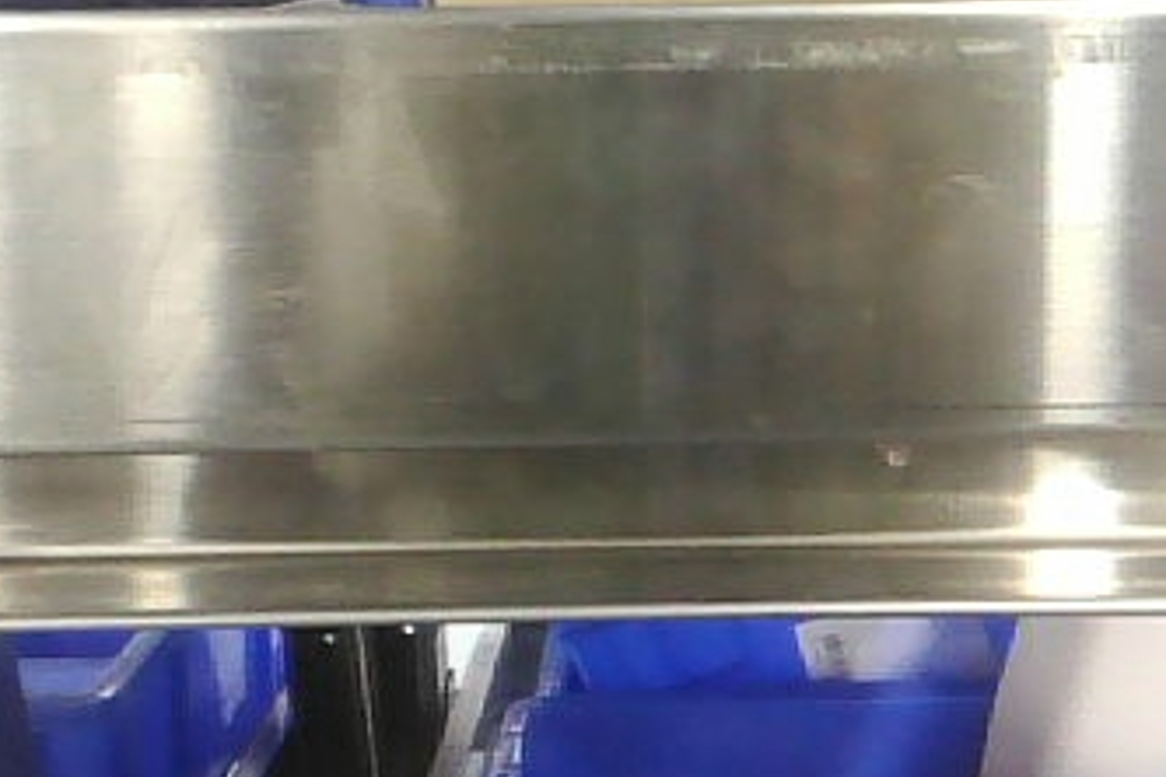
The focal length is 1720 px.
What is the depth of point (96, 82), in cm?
26.1
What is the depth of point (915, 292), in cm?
27.0
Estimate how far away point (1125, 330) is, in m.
0.270
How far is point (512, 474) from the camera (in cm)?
31.0
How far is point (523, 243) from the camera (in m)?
0.268
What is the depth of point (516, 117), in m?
0.262
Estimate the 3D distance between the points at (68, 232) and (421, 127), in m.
0.058
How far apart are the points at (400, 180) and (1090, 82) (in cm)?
10.6
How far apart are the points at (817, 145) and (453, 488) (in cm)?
9.5
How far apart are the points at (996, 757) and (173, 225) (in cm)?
67.6
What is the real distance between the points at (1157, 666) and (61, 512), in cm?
62.8
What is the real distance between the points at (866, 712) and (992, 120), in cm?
65.5
